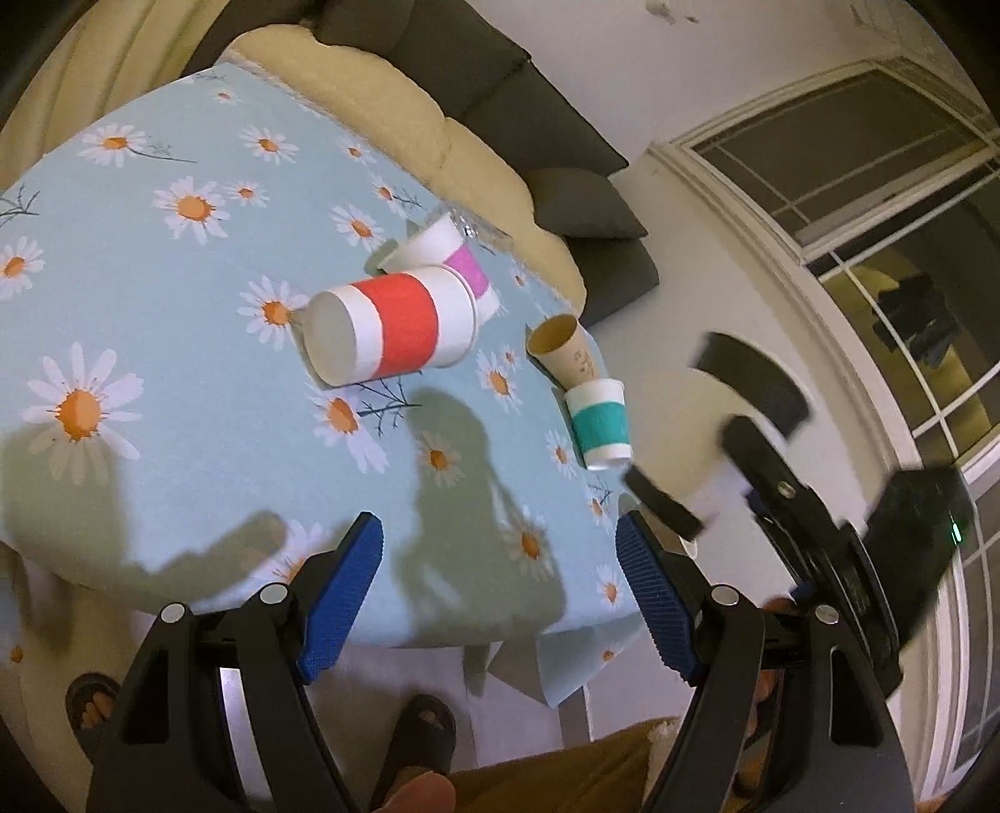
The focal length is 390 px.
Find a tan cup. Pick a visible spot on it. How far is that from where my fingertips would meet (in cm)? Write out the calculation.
Where the fingertips would meet: pixel (501, 519), depth ≈ 13.1 cm
Tan cup: pixel (557, 343), depth ≈ 46.2 cm
Forward = object depth - fingertip depth = 46.2 - 13.1 = 33.1 cm
Right of the fingertips ≈ 6.7 cm
Down from the fingertips ≈ -12.7 cm
Distance = √(forward² + right² + down²) = √(33.1² + 6.7² + (-12.7)²) = 36.1 cm
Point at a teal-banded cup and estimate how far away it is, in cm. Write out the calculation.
Pixel: (595, 402)
Edges: (573, 428), (627, 420)
Span in the image = √((627 - 573)² + (428 - 420)²) = 55 px
True span ≈ 6.3 cm
Depth = focal length · true span / span in the image = 390 · 6.3 / 55 = 44.7 cm
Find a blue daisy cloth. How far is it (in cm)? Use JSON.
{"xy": [179, 458], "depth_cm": 12.3}
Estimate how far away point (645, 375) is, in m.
0.981
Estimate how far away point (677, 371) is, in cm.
92.2
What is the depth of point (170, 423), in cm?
12.4
